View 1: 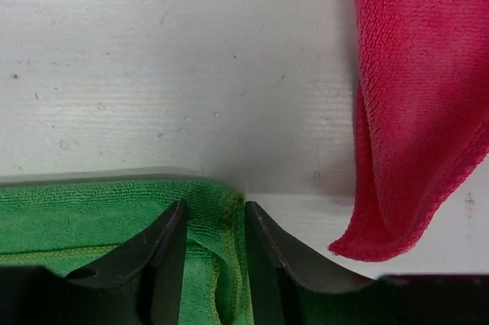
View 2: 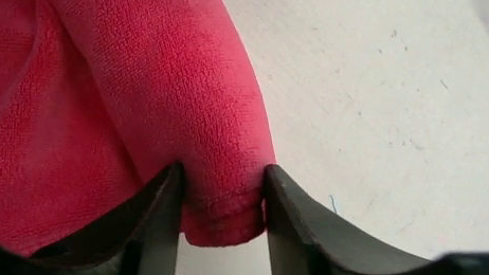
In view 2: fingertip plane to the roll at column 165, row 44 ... 0.031 meters.
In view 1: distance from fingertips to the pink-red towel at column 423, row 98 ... 0.087 meters.
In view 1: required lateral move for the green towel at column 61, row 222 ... Left.
